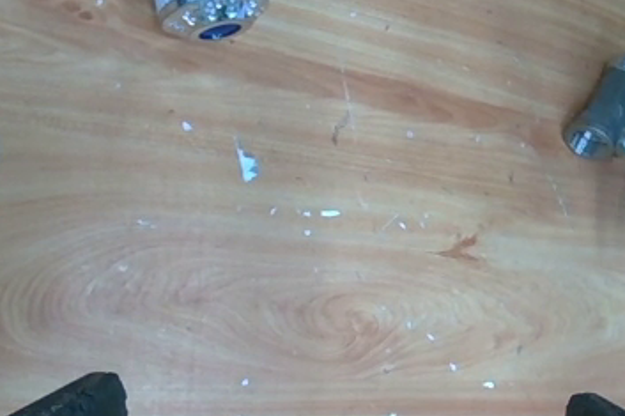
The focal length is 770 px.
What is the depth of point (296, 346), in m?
0.321
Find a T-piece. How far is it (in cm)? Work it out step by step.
Location: (606, 115)
Edges: (602, 157), (607, 65)
Size in pixels = sqrt((607 - 602)^2 + (157 - 65)^2) = 92 px
Physical size: about 4.6 cm
Distance = focal length * physical size / size in pixels = 770 * 4.6 / 92 = 38.5 cm
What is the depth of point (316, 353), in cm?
32.7
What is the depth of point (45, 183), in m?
0.261
